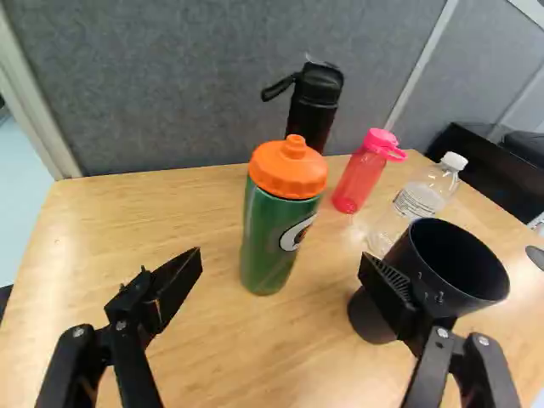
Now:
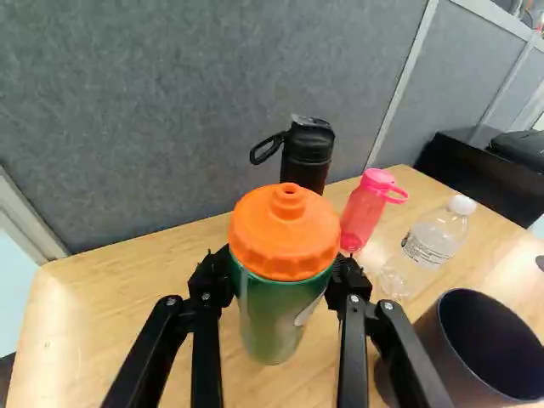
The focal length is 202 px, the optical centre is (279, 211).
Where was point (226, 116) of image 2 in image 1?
[243, 61]
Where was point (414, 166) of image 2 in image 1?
[425, 153]
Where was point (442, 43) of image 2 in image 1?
[469, 25]
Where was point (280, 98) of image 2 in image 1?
[298, 51]
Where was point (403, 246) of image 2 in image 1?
[394, 201]
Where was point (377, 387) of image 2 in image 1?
[349, 316]
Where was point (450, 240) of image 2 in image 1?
[438, 195]
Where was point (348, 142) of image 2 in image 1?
[360, 114]
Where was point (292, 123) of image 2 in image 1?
[305, 64]
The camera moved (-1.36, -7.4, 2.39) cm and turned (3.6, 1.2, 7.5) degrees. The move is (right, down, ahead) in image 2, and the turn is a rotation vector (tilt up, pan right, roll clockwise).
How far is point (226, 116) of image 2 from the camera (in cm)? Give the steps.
In image 1: (243, 61)
Lens distortion: small
With the camera's turn undone = (243, 61) rotated by (-3.6, -1.2, -7.5) degrees = (222, 85)
Parallax in y = 85 - 116 = -31 px
Pixels from centre = 85 - 211 = -126 px
Depth = (focal length * move down - pixels from centre * move ahead) / parallax = (202 * (-7.4) - (-126) * 2.39) / (-31) = (-1494.8 - (-301.14)) / (-31) = -1193.66 / (-31) = 38.5 cm
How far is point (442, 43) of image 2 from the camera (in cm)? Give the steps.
In image 1: (469, 25)
Lens distortion: too large to triangulate
Depth ~ 55.5 cm
